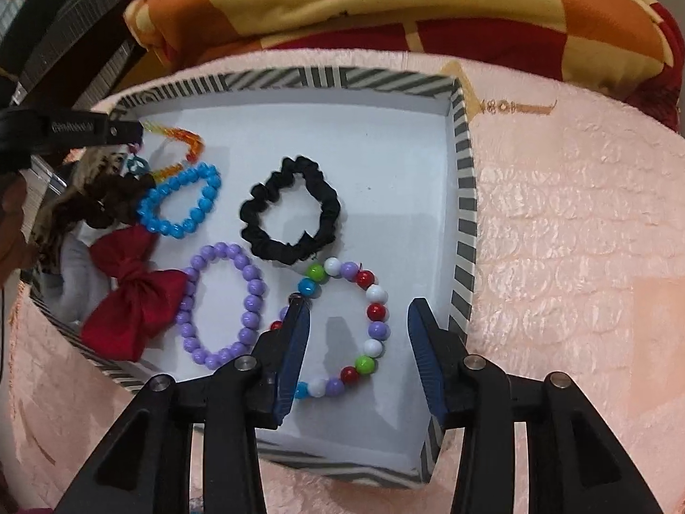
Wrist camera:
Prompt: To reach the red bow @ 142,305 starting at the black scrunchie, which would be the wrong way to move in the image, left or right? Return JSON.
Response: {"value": "right"}

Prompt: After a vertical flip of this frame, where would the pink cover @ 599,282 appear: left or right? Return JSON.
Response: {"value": "right"}

